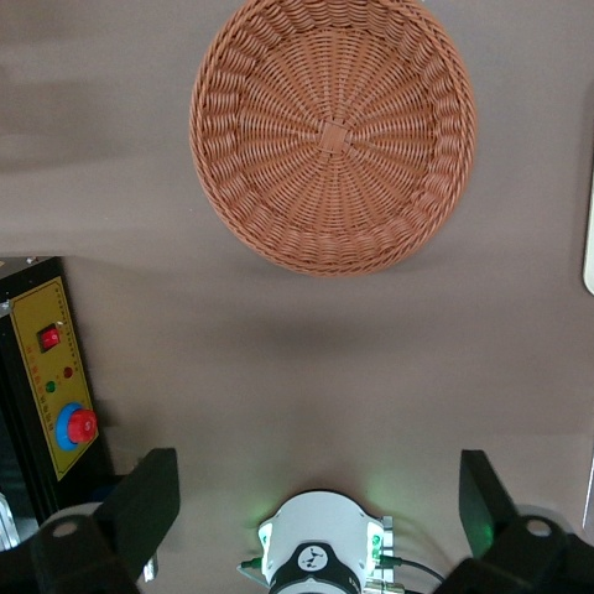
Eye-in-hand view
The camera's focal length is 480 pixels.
### Does the TCP fall short of the reddish-brown woven basket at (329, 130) after 8 in along its heading?
Yes.

### Is the reddish-brown woven basket higher or lower than the gripper's aim point in the wrist camera, and by what distance? [inches]
up: 7.0

